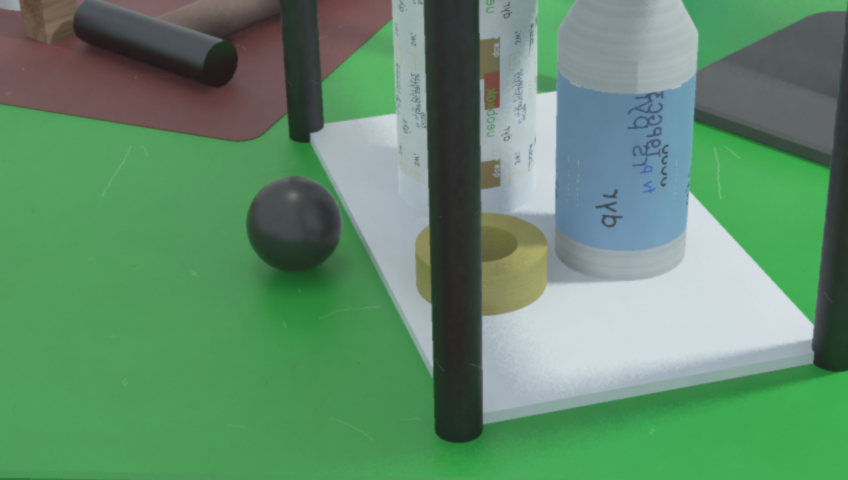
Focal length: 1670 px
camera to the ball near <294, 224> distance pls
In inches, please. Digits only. 28.4
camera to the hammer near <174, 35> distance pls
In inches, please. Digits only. 36.6
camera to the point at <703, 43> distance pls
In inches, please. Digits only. 38.1
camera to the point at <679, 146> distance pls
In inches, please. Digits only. 27.7
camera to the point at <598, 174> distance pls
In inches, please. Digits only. 27.7
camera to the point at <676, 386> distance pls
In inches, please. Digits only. 26.0
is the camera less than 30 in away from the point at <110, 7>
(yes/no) no
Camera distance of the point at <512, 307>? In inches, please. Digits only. 27.7
